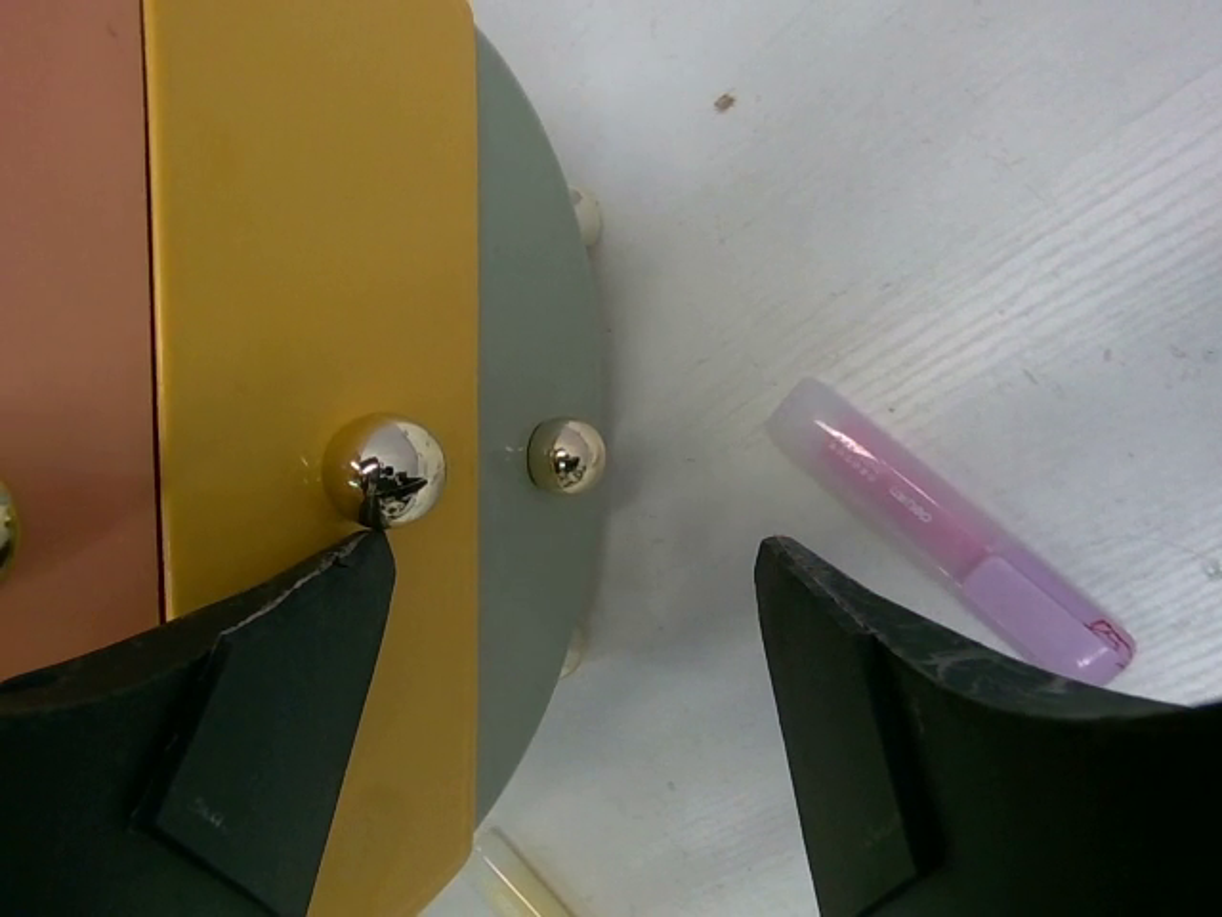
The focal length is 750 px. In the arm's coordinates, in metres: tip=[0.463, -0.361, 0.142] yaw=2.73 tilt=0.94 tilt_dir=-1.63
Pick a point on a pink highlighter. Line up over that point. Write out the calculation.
Pink highlighter: at (1016, 593)
Where the gripper would land: (732, 507)
Gap right in the picture ~ 0.084 m
Gap up in the picture ~ -0.020 m
Picture right, in the arm's axes = (cos(yaw), sin(yaw)) = (cos(2.73), sin(2.73)) = (-0.916, 0.400)
Picture up, in the arm's axes = (-sin(yaw), cos(yaw)) = (-0.400, -0.916)
Move = gap right * picture right + gap up * picture up = 0.084 * (-0.916, 0.400) + (-0.020) * (-0.400, -0.916) = (-0.069, 0.052) m
New position = tip + move = (0.463, -0.361) + (-0.069, 0.052) = (0.394, -0.309) m
Distance to move = sqrt((-0.069)**2 + 0.052**2) = 0.086 m
Already lined up (within 0.02 m)? 0.086 >= 0.02, so no
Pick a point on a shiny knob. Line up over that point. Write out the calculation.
Shiny knob: at (384, 463)
Where the gripper would land: (732, 507)
Gap right in the picture ~ -0.027 m
Gap up in the picture ~ 0.017 m
Picture right, in the arm's axes = (cos(yaw), sin(yaw)) = (cos(2.73), sin(2.73)) = (-0.916, 0.400)
Picture up, in the arm's axes = (-sin(yaw), cos(yaw)) = (-0.400, -0.916)
Move = gap right * picture right + gap up * picture up = -0.027 * (-0.916, 0.400) + 0.017 * (-0.400, -0.916) = (0.018, -0.026) m
New position = tip + move = (0.463, -0.361) + (0.018, -0.026) = (0.481, -0.387) m
Distance to move = sqrt(0.018**2 + (-0.026)**2) = 0.032 m
Already lined up (within 0.02 m)? 0.032 >= 0.02, so no
